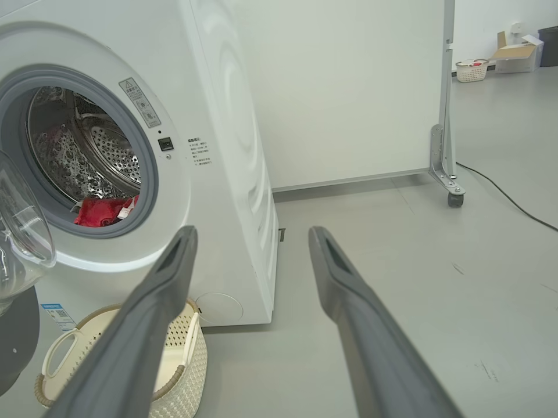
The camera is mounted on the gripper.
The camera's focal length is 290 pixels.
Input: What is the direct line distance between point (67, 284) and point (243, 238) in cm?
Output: My estimate is 43.2 cm.
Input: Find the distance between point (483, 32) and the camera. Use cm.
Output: 261.1 cm.
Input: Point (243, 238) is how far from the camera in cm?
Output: It's 52.6 cm away.
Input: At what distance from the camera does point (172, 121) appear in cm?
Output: Point (172, 121) sits about 43.7 cm away.
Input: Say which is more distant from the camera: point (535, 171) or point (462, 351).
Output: That's point (535, 171).
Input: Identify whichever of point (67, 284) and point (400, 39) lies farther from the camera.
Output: Point (400, 39), by depth.
